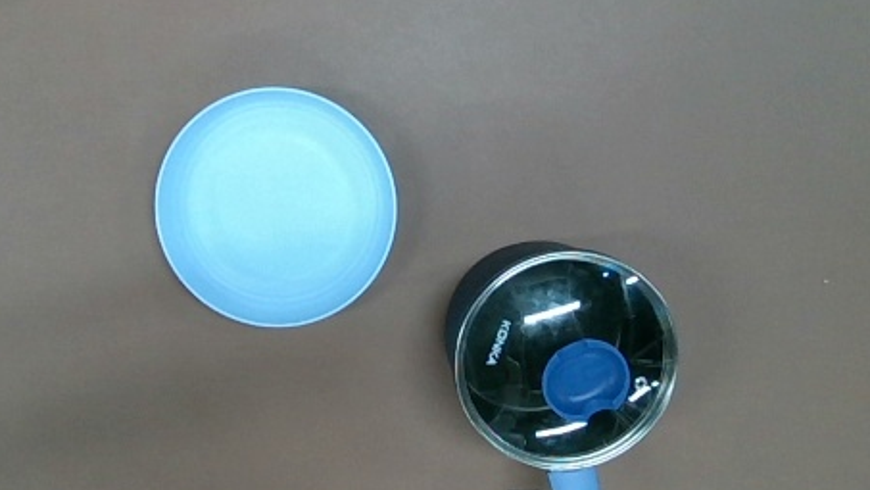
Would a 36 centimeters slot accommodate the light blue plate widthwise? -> yes
